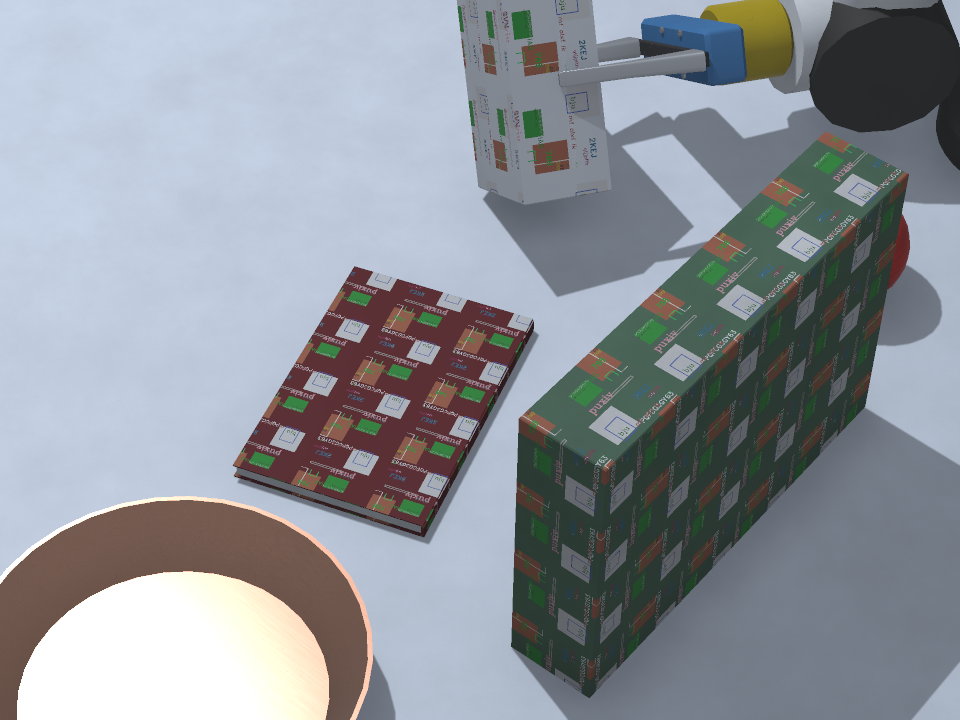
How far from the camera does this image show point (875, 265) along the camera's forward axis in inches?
59.92

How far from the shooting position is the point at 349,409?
1.62 m

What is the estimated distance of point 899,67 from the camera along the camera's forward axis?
1743 mm

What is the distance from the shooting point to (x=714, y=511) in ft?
4.93

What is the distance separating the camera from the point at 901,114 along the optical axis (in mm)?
1777

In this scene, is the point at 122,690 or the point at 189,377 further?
the point at 189,377

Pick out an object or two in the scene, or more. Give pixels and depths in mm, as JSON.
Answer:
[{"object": "book", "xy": [385, 401], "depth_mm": 1630}]

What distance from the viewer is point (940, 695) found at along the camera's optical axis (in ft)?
4.89

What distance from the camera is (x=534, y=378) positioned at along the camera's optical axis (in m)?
1.66

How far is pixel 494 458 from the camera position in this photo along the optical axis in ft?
5.29

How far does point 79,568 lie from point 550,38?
1.556ft

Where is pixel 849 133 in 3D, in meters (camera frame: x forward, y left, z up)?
(1.829, -0.273, 0.167)

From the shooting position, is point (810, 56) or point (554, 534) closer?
point (554, 534)

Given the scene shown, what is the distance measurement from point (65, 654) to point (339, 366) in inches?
11.00

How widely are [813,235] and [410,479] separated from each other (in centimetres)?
31.2

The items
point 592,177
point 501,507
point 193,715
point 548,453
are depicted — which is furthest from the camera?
point 592,177

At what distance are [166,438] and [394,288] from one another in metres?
0.19

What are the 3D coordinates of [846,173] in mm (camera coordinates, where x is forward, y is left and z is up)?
(1489, -220, 112)
